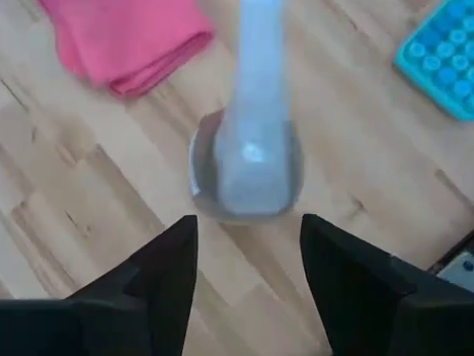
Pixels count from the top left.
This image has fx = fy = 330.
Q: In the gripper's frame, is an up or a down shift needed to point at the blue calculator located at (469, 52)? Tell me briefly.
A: It's up in the gripper's frame.
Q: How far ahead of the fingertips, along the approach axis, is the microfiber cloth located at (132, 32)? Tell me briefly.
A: 290 millimeters forward.
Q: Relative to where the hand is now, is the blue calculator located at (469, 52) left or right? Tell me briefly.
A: The blue calculator located at (469, 52)? right.
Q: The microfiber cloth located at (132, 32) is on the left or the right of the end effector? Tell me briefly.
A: For the microfiber cloth located at (132, 32), it's left.
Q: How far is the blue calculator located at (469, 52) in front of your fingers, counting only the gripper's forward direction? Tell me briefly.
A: Around 257 millimeters forward.
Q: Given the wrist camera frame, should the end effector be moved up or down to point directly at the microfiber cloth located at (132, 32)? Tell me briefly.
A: That's a move up.
